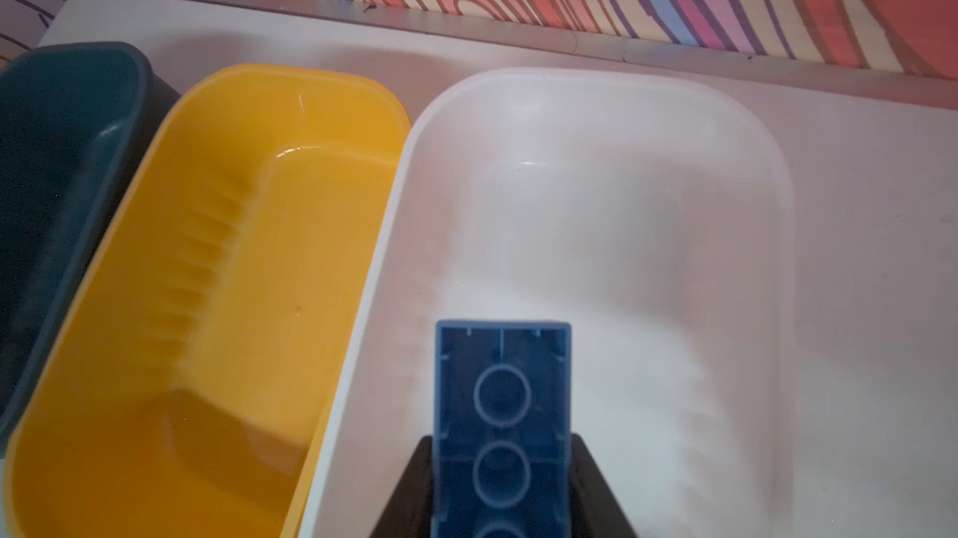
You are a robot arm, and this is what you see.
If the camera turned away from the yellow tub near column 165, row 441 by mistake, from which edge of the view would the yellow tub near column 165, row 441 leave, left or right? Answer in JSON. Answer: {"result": "left"}
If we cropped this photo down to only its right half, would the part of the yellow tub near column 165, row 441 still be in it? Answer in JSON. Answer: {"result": "no"}
